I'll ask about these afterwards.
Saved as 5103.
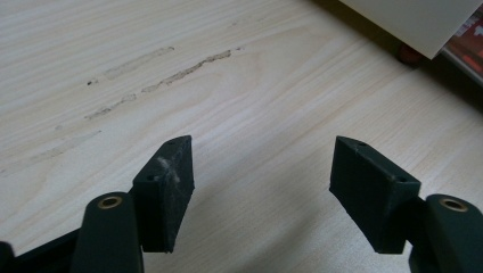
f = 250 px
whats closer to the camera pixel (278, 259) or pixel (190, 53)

Pixel (278, 259)

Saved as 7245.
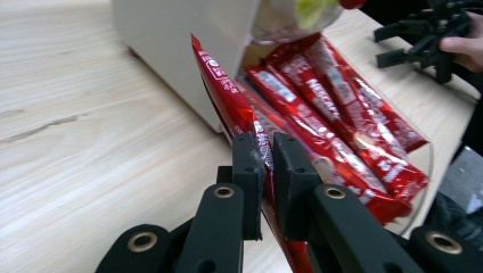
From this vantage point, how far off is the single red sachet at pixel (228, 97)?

10.8 cm

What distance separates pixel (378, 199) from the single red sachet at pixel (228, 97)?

11.6 cm

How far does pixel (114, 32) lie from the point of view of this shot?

27.7 cm

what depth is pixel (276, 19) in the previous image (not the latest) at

17.8 cm

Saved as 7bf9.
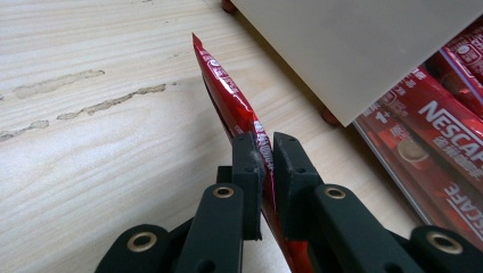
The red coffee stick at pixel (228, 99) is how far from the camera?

10.6 cm

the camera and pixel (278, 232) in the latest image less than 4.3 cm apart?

No

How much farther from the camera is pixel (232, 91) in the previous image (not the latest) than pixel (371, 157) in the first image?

3.3 cm

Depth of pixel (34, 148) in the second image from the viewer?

17.8 cm

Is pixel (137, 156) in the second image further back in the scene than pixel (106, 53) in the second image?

No

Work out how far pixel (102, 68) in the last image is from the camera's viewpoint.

15.2 cm

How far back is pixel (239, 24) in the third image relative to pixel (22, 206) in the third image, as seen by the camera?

9.5 cm

